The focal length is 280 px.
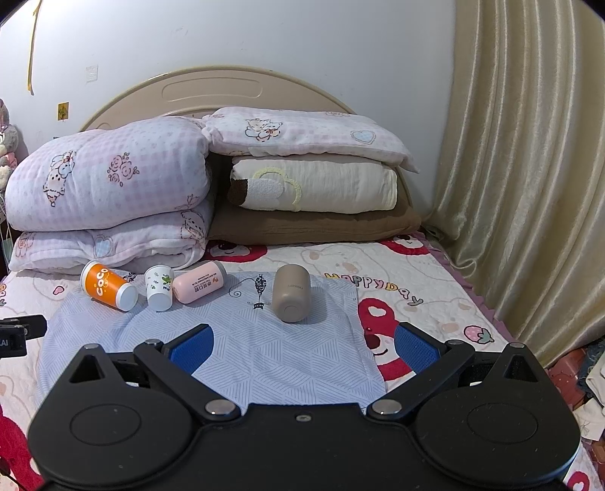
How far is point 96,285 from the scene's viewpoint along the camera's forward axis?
1.580ft

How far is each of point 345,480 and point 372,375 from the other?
45.8 cm

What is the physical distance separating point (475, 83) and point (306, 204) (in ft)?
3.112

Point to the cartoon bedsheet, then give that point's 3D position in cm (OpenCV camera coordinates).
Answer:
(382, 287), at (19.9, 6.6, 69.7)

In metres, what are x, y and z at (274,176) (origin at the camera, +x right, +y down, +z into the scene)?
(-0.078, -0.222, 0.711)

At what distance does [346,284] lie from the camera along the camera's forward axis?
2.245 ft

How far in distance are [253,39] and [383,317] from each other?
3.714ft

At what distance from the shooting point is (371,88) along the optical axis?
1054 mm

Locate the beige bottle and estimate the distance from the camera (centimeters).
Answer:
[291, 292], 51.5 centimeters

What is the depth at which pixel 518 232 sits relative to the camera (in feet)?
2.405

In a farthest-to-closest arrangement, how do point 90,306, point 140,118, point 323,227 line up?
point 140,118, point 323,227, point 90,306

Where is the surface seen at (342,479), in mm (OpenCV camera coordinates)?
(6, 38, 37)

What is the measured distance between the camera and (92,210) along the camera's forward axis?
0.530 m

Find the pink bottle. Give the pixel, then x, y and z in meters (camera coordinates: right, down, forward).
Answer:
(199, 281), at (-0.216, 0.041, 0.548)

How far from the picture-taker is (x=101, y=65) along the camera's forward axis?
759 millimetres

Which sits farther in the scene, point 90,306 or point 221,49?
point 221,49

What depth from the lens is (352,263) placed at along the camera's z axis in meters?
0.776

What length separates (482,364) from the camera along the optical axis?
0.253 feet

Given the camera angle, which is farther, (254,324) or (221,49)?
(221,49)

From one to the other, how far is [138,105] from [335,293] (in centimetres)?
104.7
